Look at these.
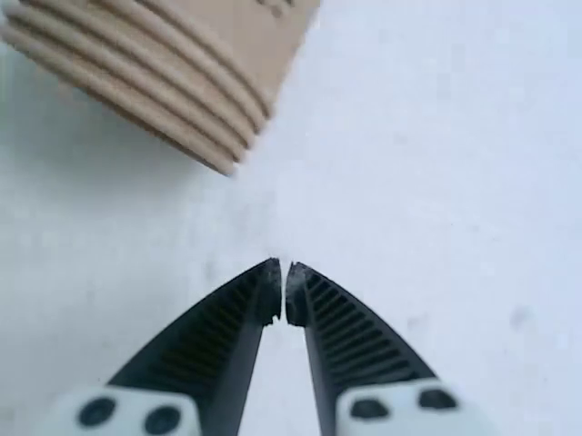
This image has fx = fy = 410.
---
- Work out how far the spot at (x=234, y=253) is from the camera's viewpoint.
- 0.187 meters
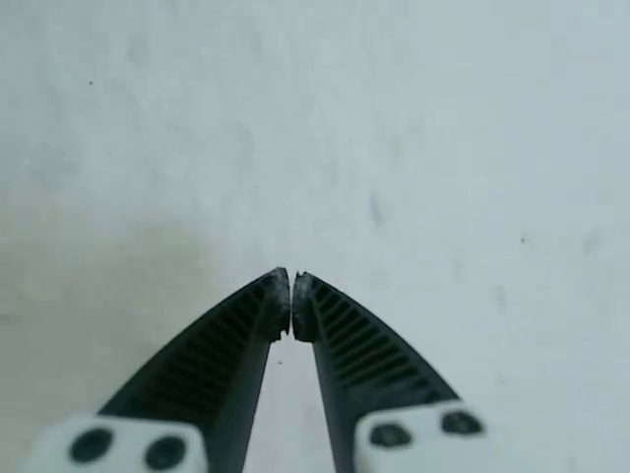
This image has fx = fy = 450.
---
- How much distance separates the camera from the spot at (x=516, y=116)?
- 0.209 meters
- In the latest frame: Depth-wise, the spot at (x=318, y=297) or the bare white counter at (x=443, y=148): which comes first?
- The spot at (x=318, y=297)
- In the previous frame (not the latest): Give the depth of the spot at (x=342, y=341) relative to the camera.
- 0.098 meters
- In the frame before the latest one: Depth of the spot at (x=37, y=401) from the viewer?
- 0.185 meters
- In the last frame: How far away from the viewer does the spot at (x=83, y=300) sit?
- 0.160 meters
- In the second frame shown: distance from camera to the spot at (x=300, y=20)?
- 0.194 meters
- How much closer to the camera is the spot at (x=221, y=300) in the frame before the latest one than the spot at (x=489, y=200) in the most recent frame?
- 0.086 meters
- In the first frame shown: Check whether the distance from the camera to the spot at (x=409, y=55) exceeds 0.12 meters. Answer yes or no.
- Yes
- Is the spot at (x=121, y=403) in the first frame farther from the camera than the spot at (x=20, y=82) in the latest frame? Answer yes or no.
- No
